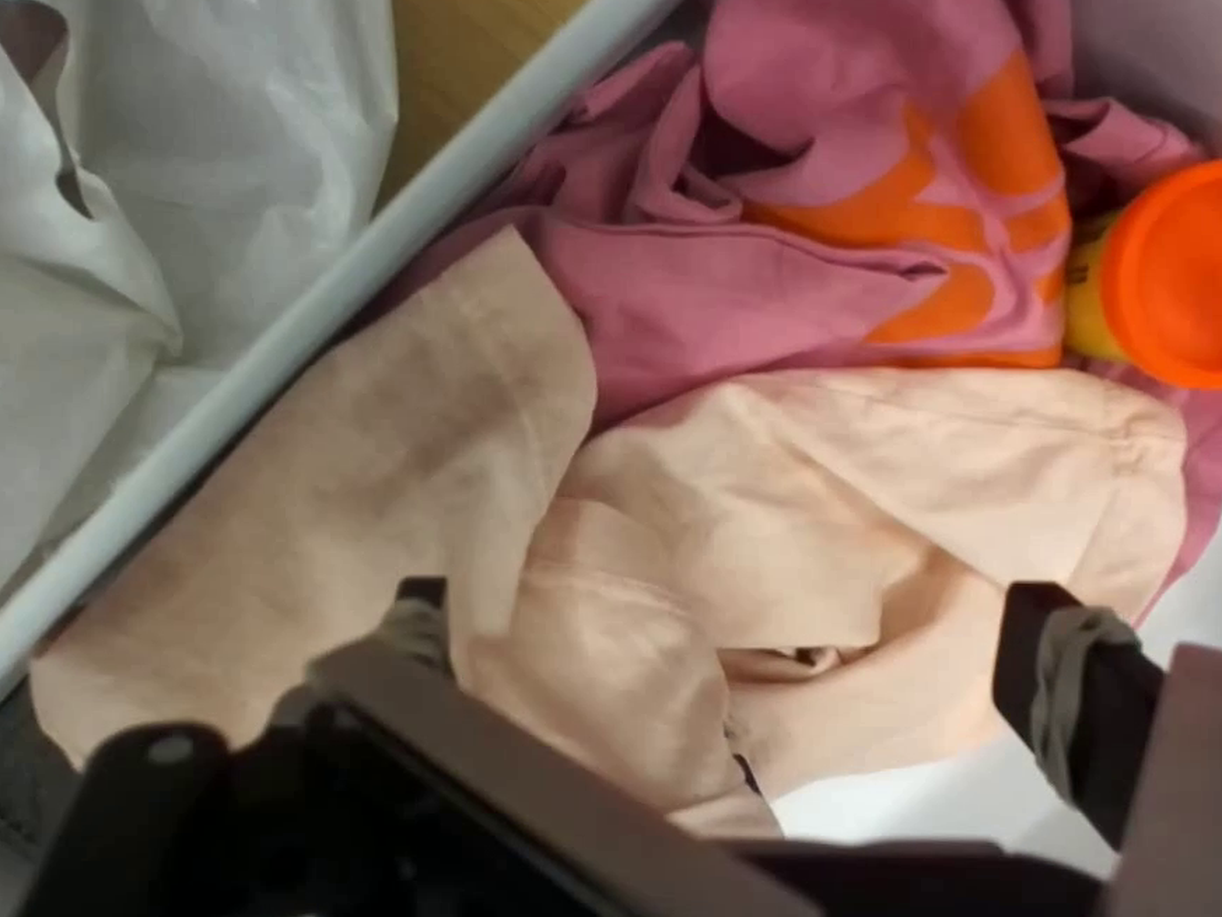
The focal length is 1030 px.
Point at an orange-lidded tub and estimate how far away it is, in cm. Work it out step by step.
Location: (1221, 272)
Edges: (1198, 388), (1206, 161)
Apparent span = sqrt((1206 - 1198)^2 + (388 - 161)^2) = 227 px
Physical span: about 5.0 cm
Depth = focal length * physical span / apparent span = 1030 * 5.0 / 227 = 22.7 cm
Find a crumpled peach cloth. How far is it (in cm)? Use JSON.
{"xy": [753, 507], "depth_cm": 25.0}
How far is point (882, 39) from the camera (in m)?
0.222
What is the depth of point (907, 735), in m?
0.278
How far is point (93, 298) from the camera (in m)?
0.208
